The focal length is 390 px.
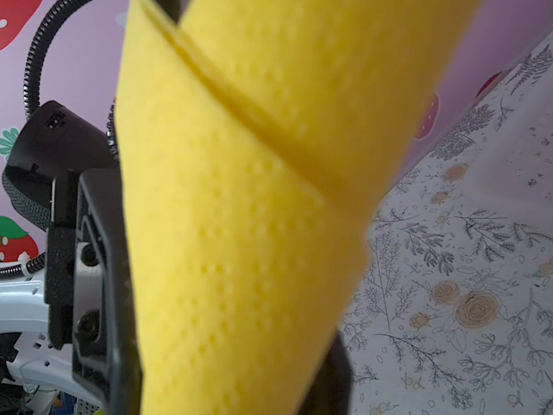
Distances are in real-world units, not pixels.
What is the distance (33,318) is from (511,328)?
1.394ft

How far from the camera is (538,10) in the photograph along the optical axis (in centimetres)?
69.9

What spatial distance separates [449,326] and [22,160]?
16.80 inches

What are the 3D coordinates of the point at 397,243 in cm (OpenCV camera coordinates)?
(15.2, 4.8, 57.8)

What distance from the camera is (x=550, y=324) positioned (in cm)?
39.1

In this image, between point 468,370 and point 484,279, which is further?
point 484,279

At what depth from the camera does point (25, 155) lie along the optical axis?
0.180 metres

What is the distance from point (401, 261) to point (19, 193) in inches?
18.44

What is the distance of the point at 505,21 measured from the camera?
0.692 m

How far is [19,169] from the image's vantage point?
18.1 centimetres

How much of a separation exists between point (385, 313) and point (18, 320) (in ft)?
1.358

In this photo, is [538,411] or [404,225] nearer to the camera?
[538,411]

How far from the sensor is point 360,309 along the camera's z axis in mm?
541

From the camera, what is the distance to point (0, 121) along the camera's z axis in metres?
0.537

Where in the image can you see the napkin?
[240,256]

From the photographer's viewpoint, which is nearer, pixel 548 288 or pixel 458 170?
pixel 548 288

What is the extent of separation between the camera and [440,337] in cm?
44.6

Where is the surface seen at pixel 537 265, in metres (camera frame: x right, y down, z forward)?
(0.232, 0.053, 0.434)
